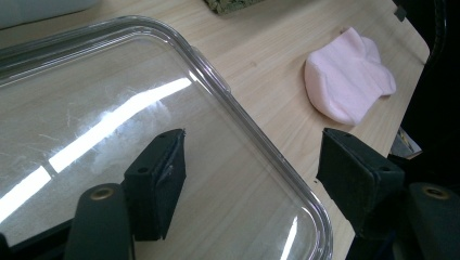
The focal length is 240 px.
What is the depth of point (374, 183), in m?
0.066
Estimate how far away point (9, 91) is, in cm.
10.9
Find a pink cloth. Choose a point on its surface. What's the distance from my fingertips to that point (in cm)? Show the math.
Where the fingertips would meet: pixel (250, 145), depth ≈ 11.4 cm
Pink cloth: pixel (348, 78), depth ≈ 24.6 cm
Ahead = object depth − fingertip depth = 24.6 − 11.4 = 13.2 cm
Right of the fingertips ≈ 11.5 cm
Down from the fingertips ≈ -6.2 cm
Straight-line distance = √(ahead² + right² + down²) = √(13.2² + 11.5² + (-6.2)²) = 18.6 cm
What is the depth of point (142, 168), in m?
0.071
